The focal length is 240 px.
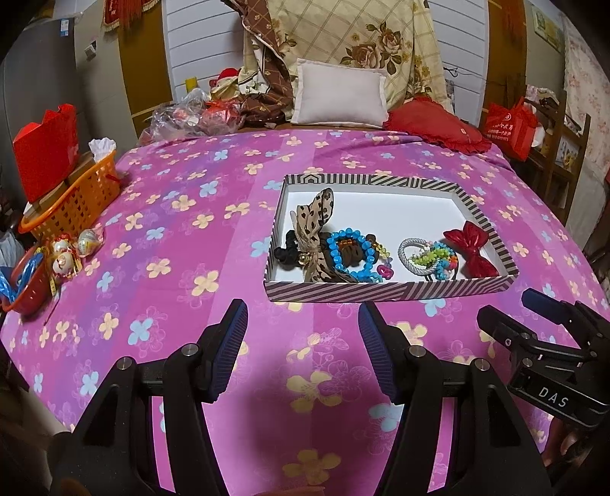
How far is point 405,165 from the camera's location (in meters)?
0.499

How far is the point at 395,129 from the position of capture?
750 mm

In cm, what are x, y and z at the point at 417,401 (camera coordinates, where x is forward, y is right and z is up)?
(5.2, 3.4, -4.4)

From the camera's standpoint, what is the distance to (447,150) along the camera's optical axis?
60.2 centimetres

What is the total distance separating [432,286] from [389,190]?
224 mm

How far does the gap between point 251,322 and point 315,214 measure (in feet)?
0.473

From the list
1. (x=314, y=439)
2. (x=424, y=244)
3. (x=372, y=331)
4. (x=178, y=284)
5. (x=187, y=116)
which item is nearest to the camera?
(x=372, y=331)

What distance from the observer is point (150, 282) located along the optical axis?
0.275 metres

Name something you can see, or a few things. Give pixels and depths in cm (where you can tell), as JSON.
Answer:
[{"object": "red cushion", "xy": [439, 126], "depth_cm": 64.2}, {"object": "leopard-print bow", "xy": [316, 225], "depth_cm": 27.9}, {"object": "blue bead bracelet", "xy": [348, 252]}, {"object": "orange basket", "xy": [76, 198]}, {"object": "striped box", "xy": [381, 292], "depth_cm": 23.0}, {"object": "red bow", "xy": [472, 247], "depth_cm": 26.8}]

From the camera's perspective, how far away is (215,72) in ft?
2.908

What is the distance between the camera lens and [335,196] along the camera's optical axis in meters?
0.392

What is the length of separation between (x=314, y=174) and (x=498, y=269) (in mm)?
333

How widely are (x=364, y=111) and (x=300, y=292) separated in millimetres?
876

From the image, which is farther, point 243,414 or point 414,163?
point 414,163

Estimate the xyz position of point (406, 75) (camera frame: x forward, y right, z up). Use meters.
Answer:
(0.776, 0.479, 0.798)

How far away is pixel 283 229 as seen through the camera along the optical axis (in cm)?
33.5

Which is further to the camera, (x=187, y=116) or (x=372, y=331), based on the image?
(x=187, y=116)

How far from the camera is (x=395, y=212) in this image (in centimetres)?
36.0
